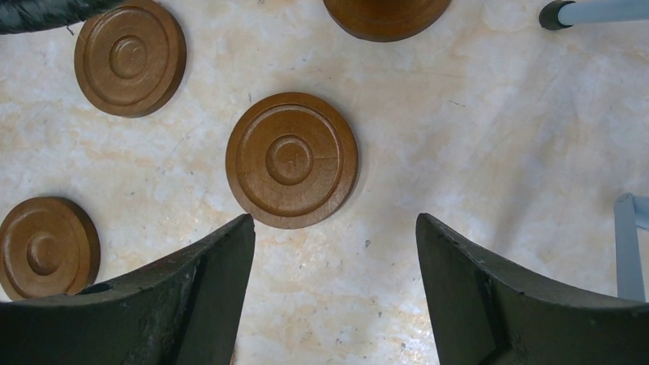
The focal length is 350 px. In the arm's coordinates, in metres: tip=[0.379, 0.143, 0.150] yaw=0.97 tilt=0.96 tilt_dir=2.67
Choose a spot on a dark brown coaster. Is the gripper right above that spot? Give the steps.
Dark brown coaster: pixel (292, 152)
Spot straight below the gripper: (368, 211)
Error right in the picture ~ -0.061 m
Error up in the picture ~ 0.048 m
Picture right, in the arm's axes = (cos(yaw), sin(yaw)) = (cos(0.97), sin(0.97)) = (0.565, 0.825)
Picture up, in the arm's axes = (-sin(yaw), cos(yaw)) = (-0.825, 0.565)
Move = error right * picture right + error up * picture up = -0.061 * (0.565, 0.825) + 0.048 * (-0.825, 0.565) = (-0.074, -0.023) m
New position = tip + move = (0.379, 0.143) + (-0.074, -0.023) = (0.305, 0.120) m
Length of the move = sqrt((-0.074)**2 + (-0.023)**2) = 0.077 m
Lined up (within 0.02 m)? 0.077 >= 0.02, so no
